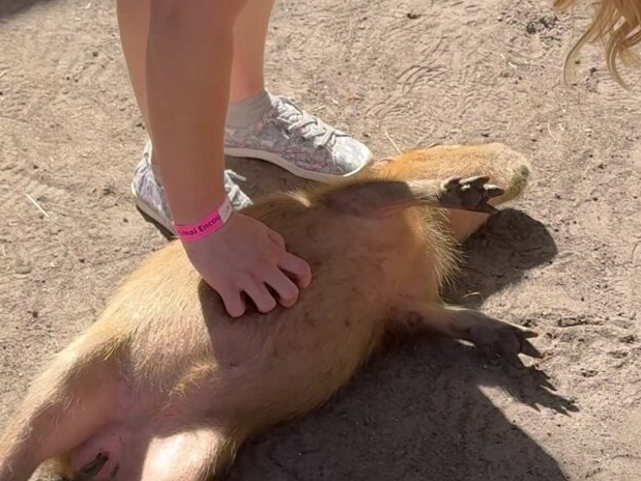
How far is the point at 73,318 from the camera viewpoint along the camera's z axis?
3.07 metres

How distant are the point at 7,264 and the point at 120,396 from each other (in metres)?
0.75

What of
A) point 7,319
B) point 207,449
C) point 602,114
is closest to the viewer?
point 207,449

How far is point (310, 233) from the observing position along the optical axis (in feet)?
9.34

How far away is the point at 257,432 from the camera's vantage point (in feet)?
8.94

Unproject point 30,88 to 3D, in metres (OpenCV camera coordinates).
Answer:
(-0.92, -0.48, 3.83)

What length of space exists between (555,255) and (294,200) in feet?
2.48

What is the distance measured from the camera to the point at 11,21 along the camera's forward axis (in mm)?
4087

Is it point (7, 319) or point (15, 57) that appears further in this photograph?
point (15, 57)

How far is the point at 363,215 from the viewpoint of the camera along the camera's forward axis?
294 centimetres

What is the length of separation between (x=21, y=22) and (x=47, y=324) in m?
1.44

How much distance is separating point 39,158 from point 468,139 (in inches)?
50.8

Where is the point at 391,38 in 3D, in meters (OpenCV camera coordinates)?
(0.24, -0.68, 4.04)

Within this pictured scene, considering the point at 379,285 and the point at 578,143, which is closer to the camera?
the point at 379,285

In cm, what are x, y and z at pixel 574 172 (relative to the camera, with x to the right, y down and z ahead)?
(74, -20, 348)

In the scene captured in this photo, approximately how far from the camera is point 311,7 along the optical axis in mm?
4185

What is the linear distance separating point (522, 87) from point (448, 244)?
90 cm

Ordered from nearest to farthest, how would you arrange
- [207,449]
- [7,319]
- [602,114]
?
[207,449], [7,319], [602,114]

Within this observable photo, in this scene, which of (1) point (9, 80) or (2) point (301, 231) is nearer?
(2) point (301, 231)

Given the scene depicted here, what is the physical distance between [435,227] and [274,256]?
0.60m

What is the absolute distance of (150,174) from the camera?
327 cm

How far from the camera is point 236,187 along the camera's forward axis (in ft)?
10.8

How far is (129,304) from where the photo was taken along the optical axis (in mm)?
2758
